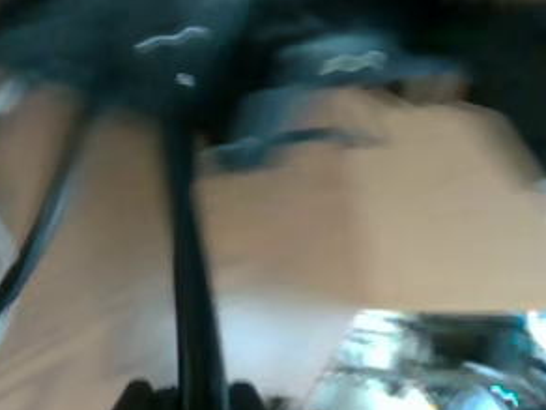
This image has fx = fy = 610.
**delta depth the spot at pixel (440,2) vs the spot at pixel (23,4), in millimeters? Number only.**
62

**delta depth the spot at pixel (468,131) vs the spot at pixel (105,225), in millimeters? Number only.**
396

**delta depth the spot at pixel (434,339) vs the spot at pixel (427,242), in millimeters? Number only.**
2568

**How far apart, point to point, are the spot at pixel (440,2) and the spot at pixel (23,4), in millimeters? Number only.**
159

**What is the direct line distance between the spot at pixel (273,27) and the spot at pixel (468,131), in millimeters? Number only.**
724

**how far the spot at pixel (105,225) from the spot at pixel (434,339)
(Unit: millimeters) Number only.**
3292

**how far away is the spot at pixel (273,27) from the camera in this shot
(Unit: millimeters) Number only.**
200

